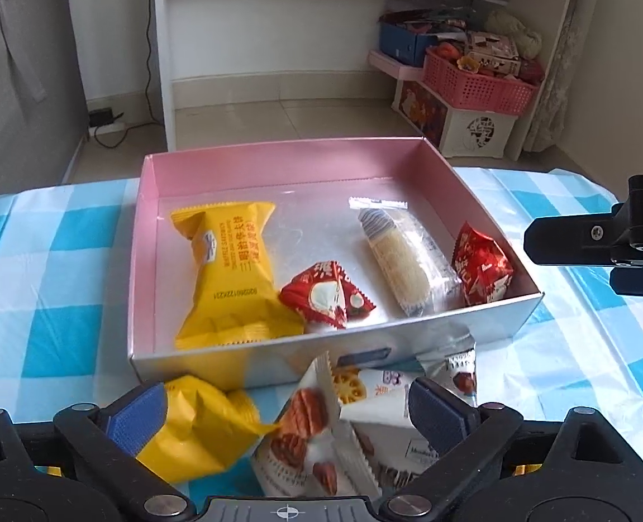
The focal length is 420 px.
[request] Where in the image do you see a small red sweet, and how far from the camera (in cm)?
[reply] <324, 297>, 23.6 centimetres
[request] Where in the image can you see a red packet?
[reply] <481, 263>
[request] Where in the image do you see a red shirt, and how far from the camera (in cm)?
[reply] I can't tell, because I don't see any red shirt.
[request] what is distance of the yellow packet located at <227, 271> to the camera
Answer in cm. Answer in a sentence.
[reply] In this image, the depth of the yellow packet located at <227, 271> is roughly 23.5 centimetres.
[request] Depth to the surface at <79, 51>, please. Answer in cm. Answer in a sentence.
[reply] Looking through the camera, the surface at <79, 51> is about 87.4 centimetres away.
